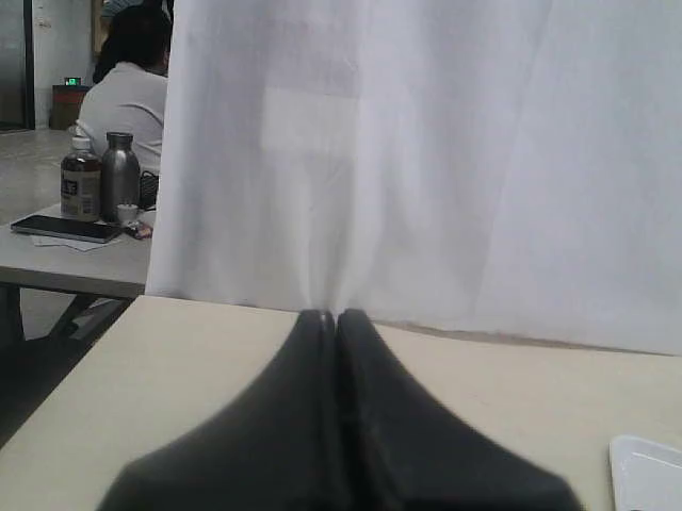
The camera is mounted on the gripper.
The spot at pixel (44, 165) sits 3703 millimetres from the camera.
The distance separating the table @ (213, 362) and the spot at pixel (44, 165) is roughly 3718 millimetres.
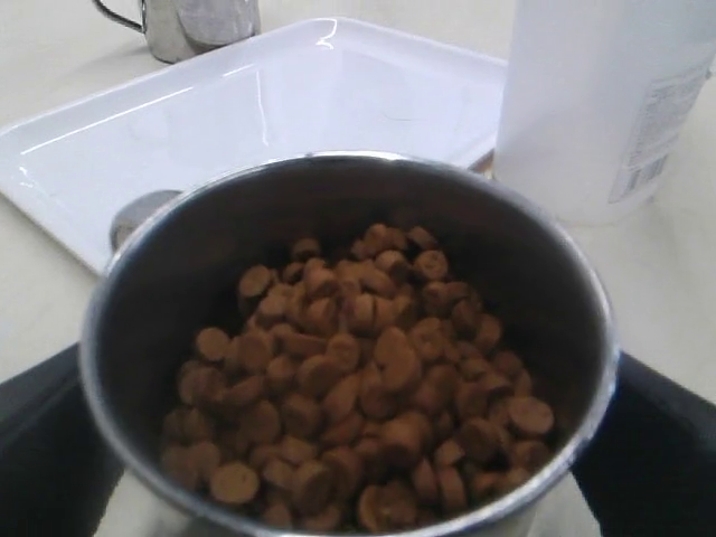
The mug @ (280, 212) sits 128 millimetres from the camera.
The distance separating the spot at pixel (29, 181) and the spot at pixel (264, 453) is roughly 215 millimetres.
